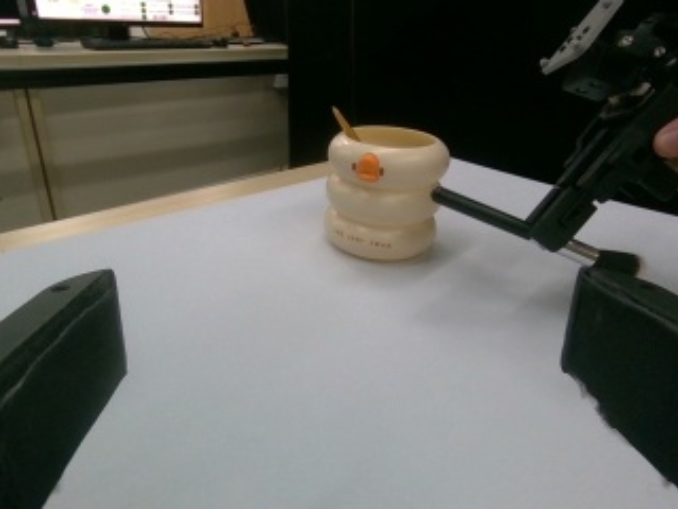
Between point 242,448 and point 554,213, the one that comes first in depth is point 242,448.
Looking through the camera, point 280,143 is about 1944 mm away.
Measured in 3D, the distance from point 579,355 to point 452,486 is 151 mm.
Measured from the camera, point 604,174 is 299 mm away.
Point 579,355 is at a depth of 90 mm.
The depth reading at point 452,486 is 214 mm.
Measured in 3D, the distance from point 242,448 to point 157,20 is 1820 mm.
